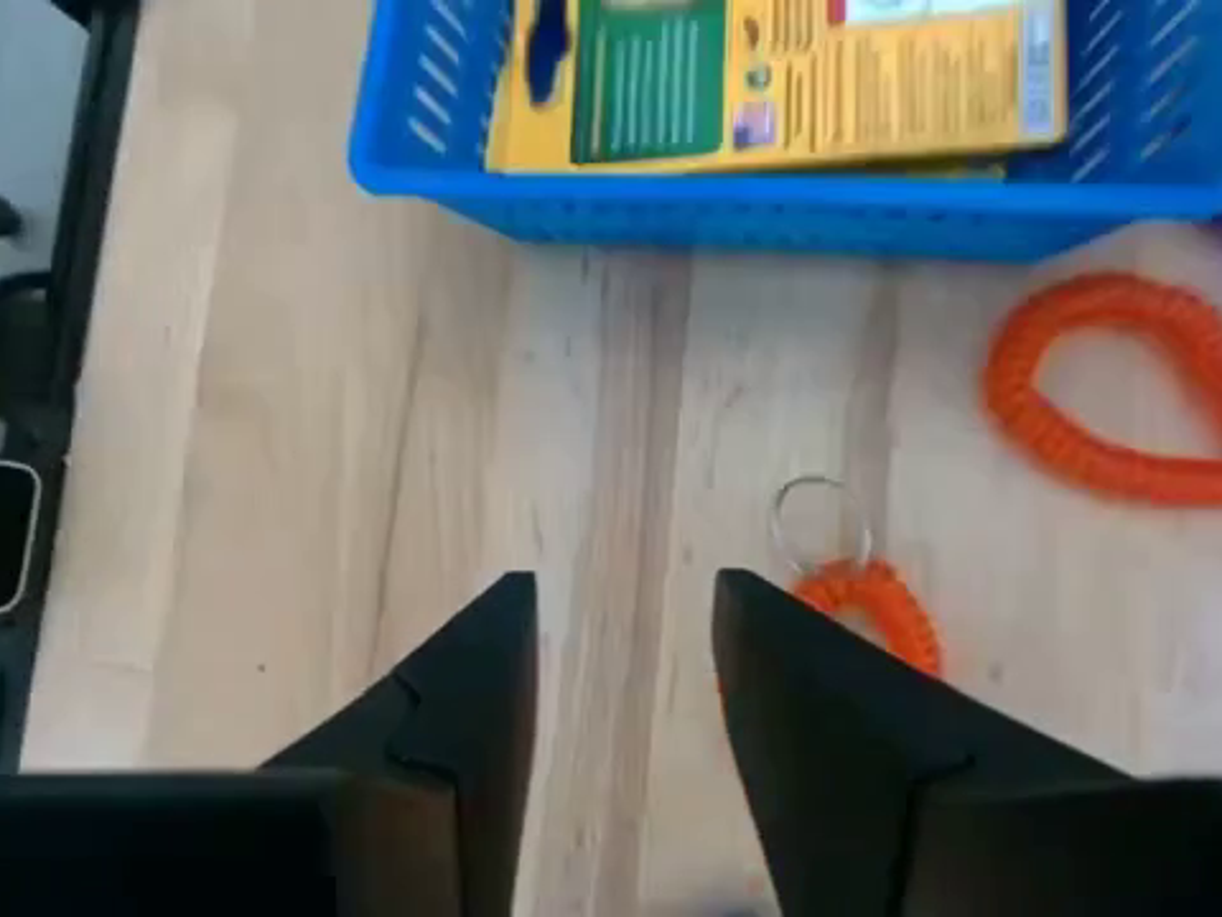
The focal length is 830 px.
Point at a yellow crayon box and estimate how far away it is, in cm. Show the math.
Position in the image: (655, 87)
Edges: (500, 86), (1065, 86)
Apparent size = 1065 − 500 = 565 px
Real size ≈ 11.6 cm
Distance from the camera = focal length × real size ÷ apparent size = 830 × 11.6 ÷ 565 = 17.0 cm
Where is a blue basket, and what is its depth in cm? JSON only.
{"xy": [1177, 59], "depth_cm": 13.4}
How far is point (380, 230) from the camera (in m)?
0.228
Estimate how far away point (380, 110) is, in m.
0.162
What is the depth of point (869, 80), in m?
0.166
